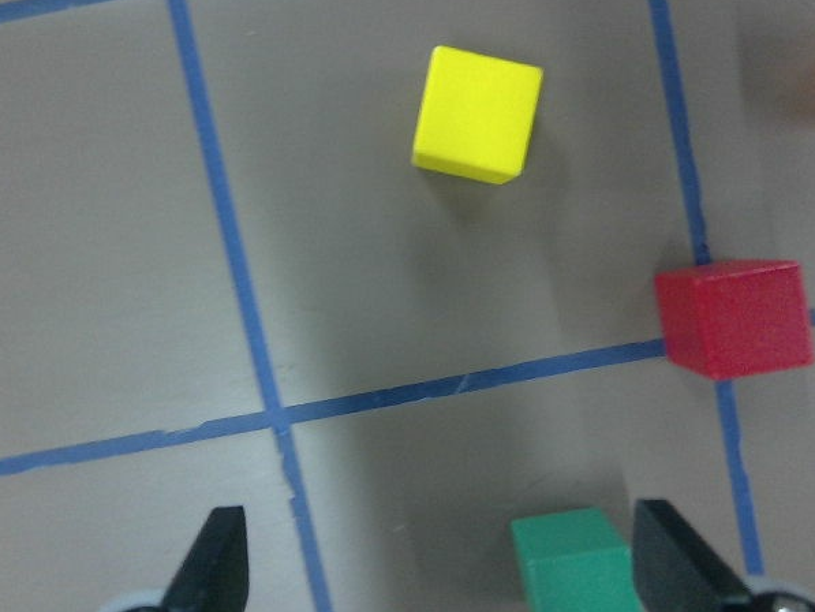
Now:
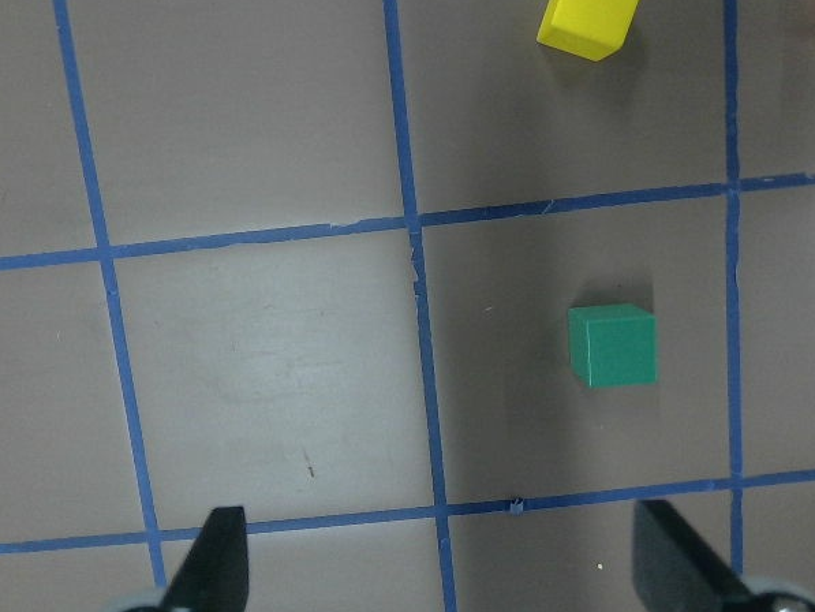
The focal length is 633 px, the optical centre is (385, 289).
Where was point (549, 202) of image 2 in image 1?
[463, 378]
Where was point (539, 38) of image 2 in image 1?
[415, 161]
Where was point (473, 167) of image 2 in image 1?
[351, 339]
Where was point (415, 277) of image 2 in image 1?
[290, 493]
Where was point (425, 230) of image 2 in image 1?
[295, 428]
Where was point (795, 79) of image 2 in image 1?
[780, 183]
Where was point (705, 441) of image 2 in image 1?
out of view
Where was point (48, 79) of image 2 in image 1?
out of view
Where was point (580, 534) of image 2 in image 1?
out of view
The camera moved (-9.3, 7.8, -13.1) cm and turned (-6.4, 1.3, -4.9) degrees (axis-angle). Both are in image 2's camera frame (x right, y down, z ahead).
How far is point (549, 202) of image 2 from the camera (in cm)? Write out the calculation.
Same point in image 1: (463, 378)
Lens distortion: small
With the camera's turn undone = (463, 378) rotated by (6.4, -1.3, 4.9) degrees = (443, 312)
Disparity in y = 312 - 202 = 110 px
Pixels from centre = 312 - 289 = 23 px
Depth = (focal length * move down - pixels from centre * move ahead) / disparity = (633 * 7.8 - 23 * (-13.1)) / 110 = (4937.4 - (-301.3)) / 110 = 5238.7 / 110 = 47.6 cm
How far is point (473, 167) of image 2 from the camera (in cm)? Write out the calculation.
Same point in image 1: (351, 339)
Lens distortion: small
With the camera's turn undone = (351, 339) rotated by (6.4, -1.3, 4.9) degrees = (336, 265)
Disparity in x = 336 - 473 = -137 px
Pixels from centre = 336 - 385 = -49 px
Depth = (focal length * move right - pixels from centre * move ahead) / disparity = (633 * (-9.3) - (-49) * (-13.1)) / (-137) = (-5886.9 - 641.9) / (-137) = -6528.8 / (-137) = 47.7 cm
